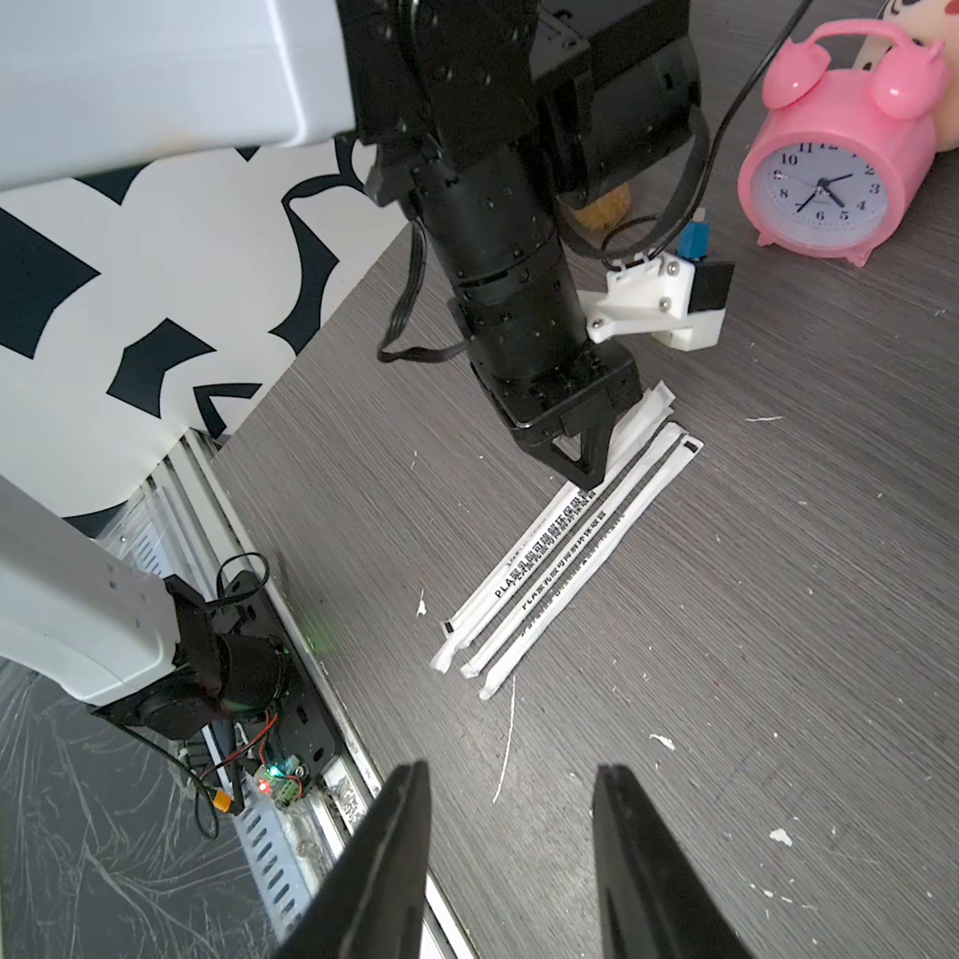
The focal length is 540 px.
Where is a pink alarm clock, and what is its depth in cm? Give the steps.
Pixel: (844, 148)
Edges: (767, 118), (931, 161)
Span in the image = √((931 - 767)² + (161 - 118)²) = 170 px
Actual span ≈ 9.5 cm
Distance = focal length · actual span / span in the image = 540 · 9.5 / 170 = 30.2 cm
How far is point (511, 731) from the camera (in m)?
0.380
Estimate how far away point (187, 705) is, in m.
0.369
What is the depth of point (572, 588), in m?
0.389
